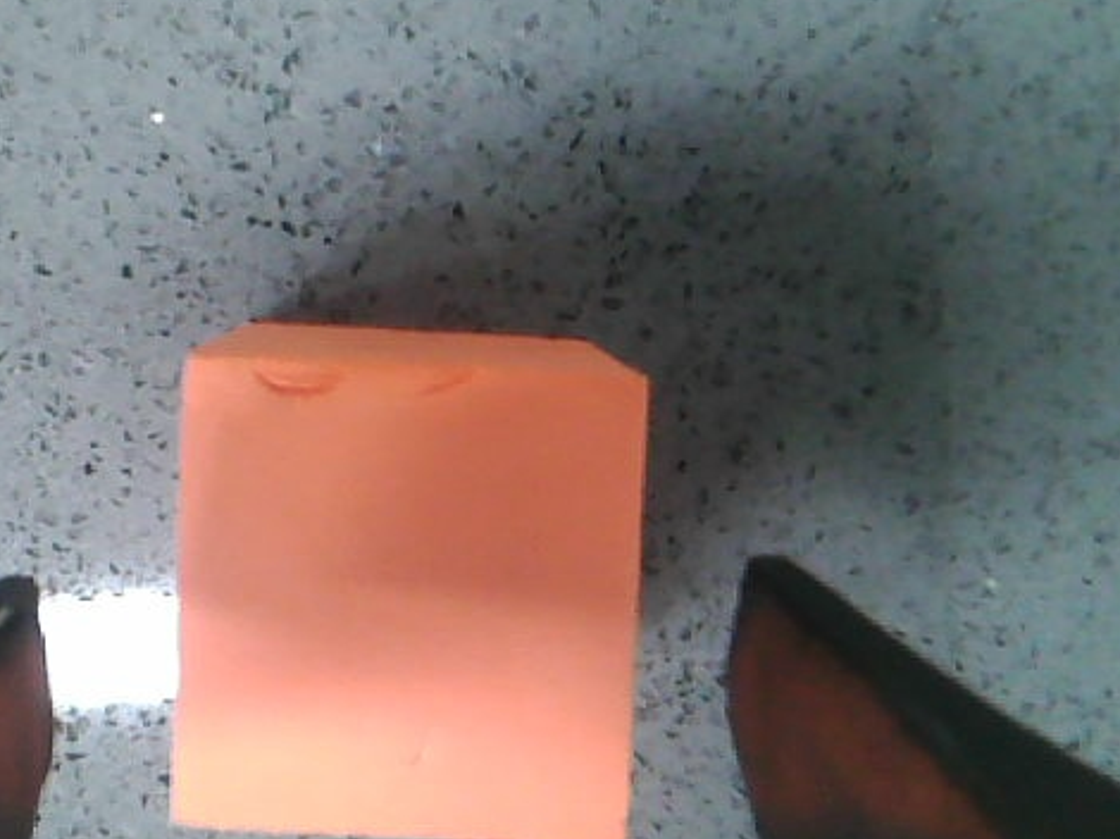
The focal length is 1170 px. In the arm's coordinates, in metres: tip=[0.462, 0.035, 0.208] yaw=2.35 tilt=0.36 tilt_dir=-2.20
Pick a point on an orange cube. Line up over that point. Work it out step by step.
Orange cube: at (408, 513)
Going straight down, the gripper lands at: (431, 581)
Gap right in the picture ≈ -0.003 m
Gap up in the picture ≈ 0.008 m
Picture right, in the arm's axes = (cos(yaw), sin(yaw)) = (cos(2.35), sin(2.35)) = (-0.703, 0.711)
Picture up, in the arm's axes = (-sin(yaw), cos(yaw)) = (-0.711, -0.703)
Move = gap right · picture right + gap up · picture up = -0.003 · (-0.703, 0.711) + 0.008 · (-0.711, -0.703) = (-0.004, -0.008) m
New position = tip + move = (0.462, 0.035) + (-0.004, -0.008) = (0.458, 0.027) m
Distance to move = √((-0.004)² + (-0.008)²) = 0.009 m
Lined up before moving (within 0.02 m)? 0.009 < 0.02, so yes
